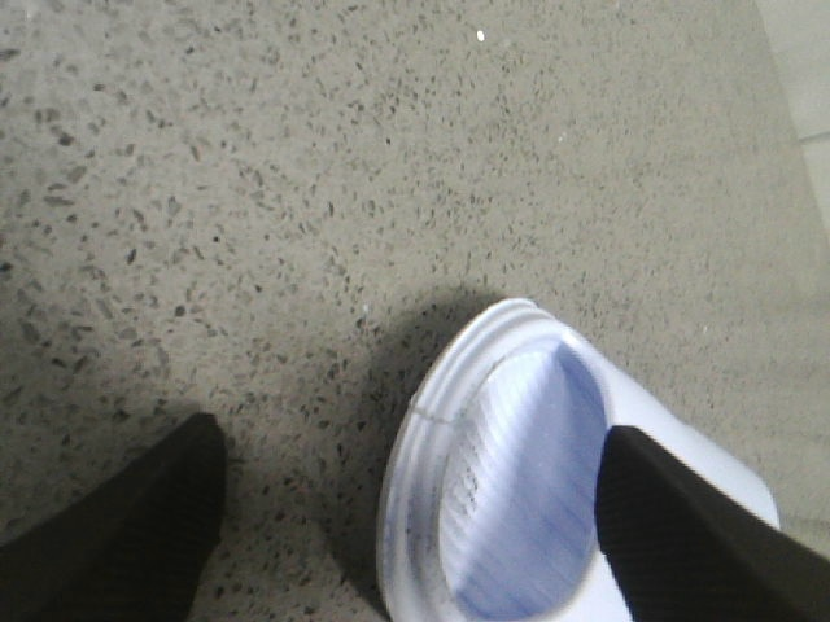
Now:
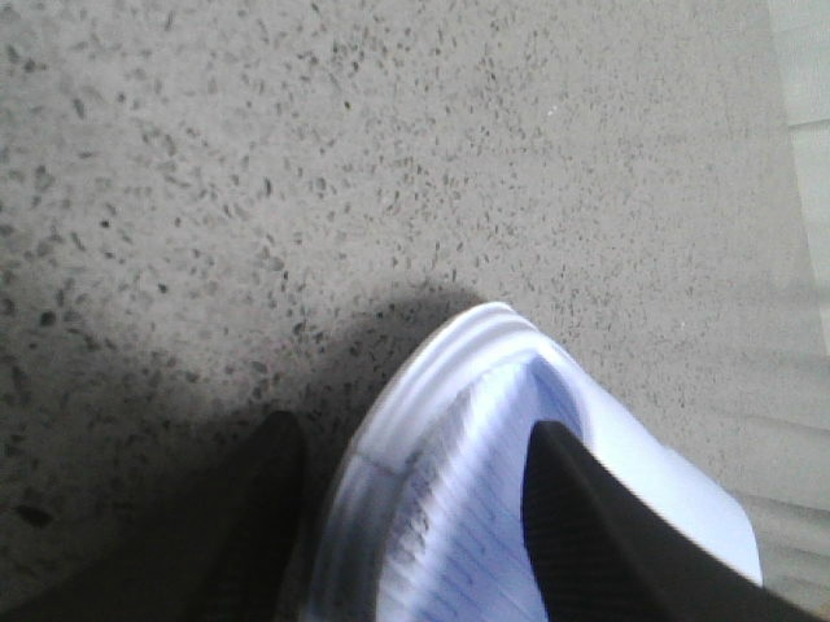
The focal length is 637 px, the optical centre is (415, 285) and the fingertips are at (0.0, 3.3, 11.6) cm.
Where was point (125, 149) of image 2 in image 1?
[227, 183]
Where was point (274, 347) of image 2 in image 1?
[342, 338]
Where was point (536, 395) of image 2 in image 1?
[564, 383]
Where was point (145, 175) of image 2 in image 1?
[243, 202]
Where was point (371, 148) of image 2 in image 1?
[409, 175]
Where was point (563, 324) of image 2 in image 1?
[587, 325]
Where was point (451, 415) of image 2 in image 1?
[490, 389]
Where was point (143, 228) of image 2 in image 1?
[242, 242]
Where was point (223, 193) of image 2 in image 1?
[298, 214]
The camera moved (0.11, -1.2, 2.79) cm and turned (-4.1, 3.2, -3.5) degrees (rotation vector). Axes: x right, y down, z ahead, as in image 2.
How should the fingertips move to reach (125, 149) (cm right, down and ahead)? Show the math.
In image 1: (227, 183)
Lens distortion: small
Corrected for the turn = (227, 183) rotated by (4.1, -3.2, 3.5) degrees = (193, 120)
Disparity in x = 193 − 125 = 68 px
Pixels from centre = 193 − 415 = -222 px
Depth = (focal length × move right − pixels from centre × move ahead) ÷ disparity = (637 × 0.11 − (-222) × 2.79) ÷ 68 = (70.07 − (-619.38)) ÷ 68 = 689.45 ÷ 68 = 10.1 cm
Right of the camera = (x − centre x) × depth ÷ focal length = (125 − 415) × 10.1 ÷ 637 = -4.6 cm
Down from the camera = (y − centre y) × depth ÷ focal length = (149 − 285) × 10.1 ÷ 637 = -2.2 cm
Offset = (right, down, depth) − fingertips = (-4.6, -2.2, 10.1) − (0.0, 3.3, 11.6) = (-4.6, -5.5, -1.5) cm
Between the fingers? no
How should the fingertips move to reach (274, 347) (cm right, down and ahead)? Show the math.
In image 1: (342, 338)
Lens distortion: small
Corrected for the turn = (342, 338) rotated by (4.1, -3.2, 3.5) degrees = (304, 287)
Disparity in y = 287 − 347 = -60 px
Pixels from centre = 287 − 285 = 2 px
Depth = (focal length × move down − pixels from centre × move ahead) ÷ disparity = (637 × (-1.2) − 2 × 2.79) ÷ (-60) = (-764.4 − 5.58) ÷ (-60) = -769.98 ÷ (-60) = 12.8 cm
Right of the camera = (x − centre x) × depth ÷ focal length = (274 − 415) × 12.8 ÷ 637 = -2.8 cm
Down from the camera = (y − centre y) × depth ÷ focal length = (347 − 285) × 12.8 ÷ 637 = 1.2 cm
Offset = (right, down, depth) − fingertips = (-2.8, 1.2, 12.8) − (0.0, 3.3, 11.6) = (-2.8, -2.1, 1.2) cm
Between the fingers? no
